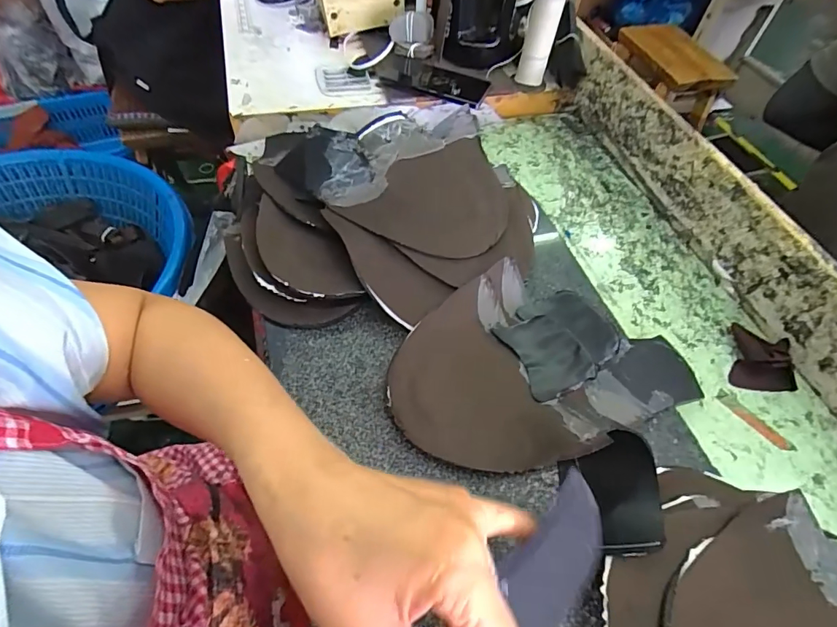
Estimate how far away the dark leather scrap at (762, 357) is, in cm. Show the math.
Edges: (727, 378), (795, 378)
Physical size ≈ 7.0 cm
Apparent size = 795 - 727 = 68 px
Focal length ≈ 440 px
Depth = focal length * physical size / apparent size = 440 * 7.0 / 68 = 45.3 cm
